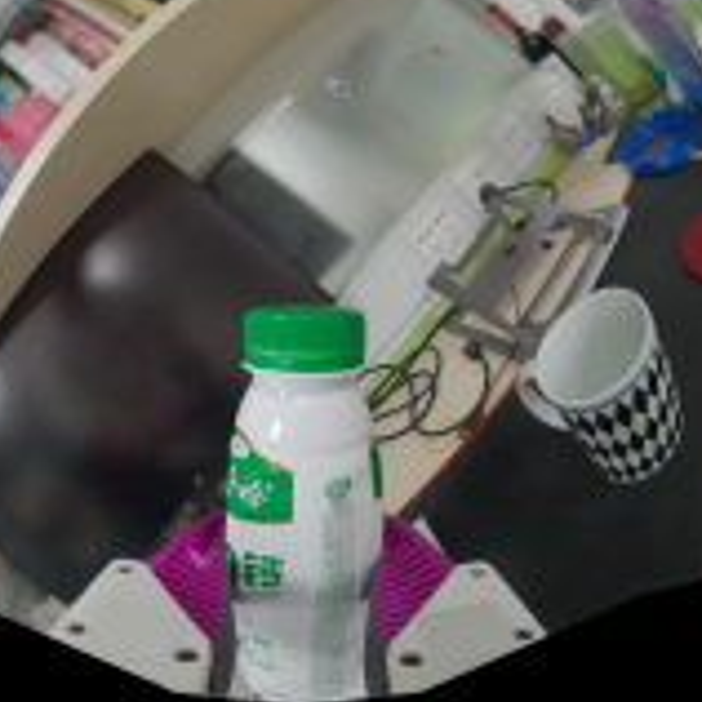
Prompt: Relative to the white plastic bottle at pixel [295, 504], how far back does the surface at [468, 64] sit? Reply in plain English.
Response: Just about 0.417 meters.

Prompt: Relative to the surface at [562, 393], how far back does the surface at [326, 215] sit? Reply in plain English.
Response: Just about 0.345 meters.

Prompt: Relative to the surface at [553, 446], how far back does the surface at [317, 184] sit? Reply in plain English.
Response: Just about 0.257 meters.

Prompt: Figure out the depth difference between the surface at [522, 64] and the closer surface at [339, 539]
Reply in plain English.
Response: Just about 0.424 meters.

